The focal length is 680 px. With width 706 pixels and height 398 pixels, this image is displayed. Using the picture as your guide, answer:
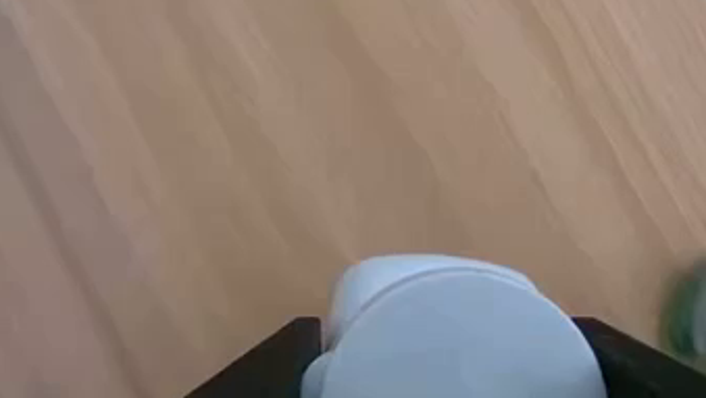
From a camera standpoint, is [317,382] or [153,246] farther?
[153,246]

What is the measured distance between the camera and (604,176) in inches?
7.80

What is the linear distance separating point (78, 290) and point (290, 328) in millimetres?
131

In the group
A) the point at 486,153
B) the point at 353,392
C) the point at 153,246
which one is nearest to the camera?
the point at 353,392

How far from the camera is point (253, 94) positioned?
183 mm

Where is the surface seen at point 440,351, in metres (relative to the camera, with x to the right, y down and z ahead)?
(0.011, 0.019, 0.082)

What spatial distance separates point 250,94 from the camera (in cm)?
18.4

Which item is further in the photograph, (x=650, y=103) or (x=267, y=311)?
(x=650, y=103)

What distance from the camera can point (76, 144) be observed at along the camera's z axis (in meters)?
0.174

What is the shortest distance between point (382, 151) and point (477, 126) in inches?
1.17

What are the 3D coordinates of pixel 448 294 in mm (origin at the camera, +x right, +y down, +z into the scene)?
(12, 12, 84)

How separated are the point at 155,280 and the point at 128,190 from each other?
2.4cm

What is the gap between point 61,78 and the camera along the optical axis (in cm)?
17.6

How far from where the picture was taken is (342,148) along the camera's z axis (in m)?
0.185

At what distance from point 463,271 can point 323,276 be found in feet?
0.315

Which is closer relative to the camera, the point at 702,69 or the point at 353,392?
the point at 353,392

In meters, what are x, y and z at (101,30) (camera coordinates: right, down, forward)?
(-0.065, -0.044, 0.180)

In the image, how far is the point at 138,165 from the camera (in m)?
0.175

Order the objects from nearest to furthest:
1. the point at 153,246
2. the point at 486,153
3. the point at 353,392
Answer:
the point at 353,392
the point at 153,246
the point at 486,153

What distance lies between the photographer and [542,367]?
0.083m

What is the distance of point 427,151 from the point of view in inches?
7.47

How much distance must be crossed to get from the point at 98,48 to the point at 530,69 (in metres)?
0.121

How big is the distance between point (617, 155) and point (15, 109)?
18.6cm
